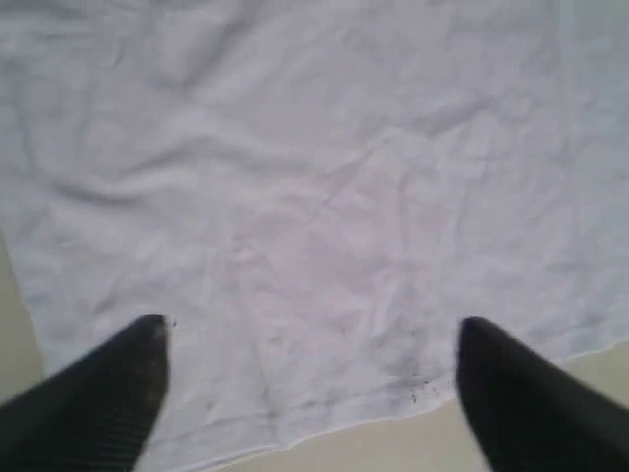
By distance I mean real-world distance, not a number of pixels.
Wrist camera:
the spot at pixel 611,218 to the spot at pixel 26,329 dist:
37 cm
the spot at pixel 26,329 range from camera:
29 cm
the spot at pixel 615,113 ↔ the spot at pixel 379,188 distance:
16 cm
